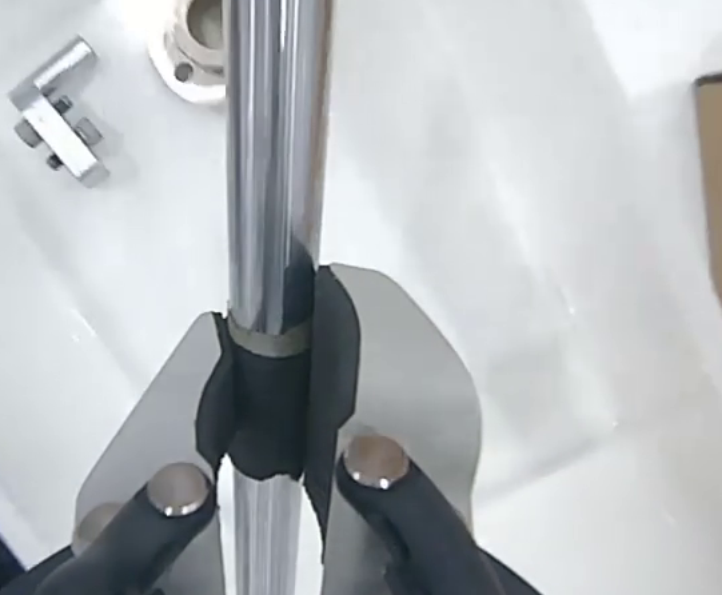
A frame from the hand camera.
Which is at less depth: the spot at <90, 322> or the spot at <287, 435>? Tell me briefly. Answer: The spot at <287, 435>.
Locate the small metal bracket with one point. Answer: <58, 114>
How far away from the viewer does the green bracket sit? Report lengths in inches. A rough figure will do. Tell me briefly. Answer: No green bracket in view, so I can't say.
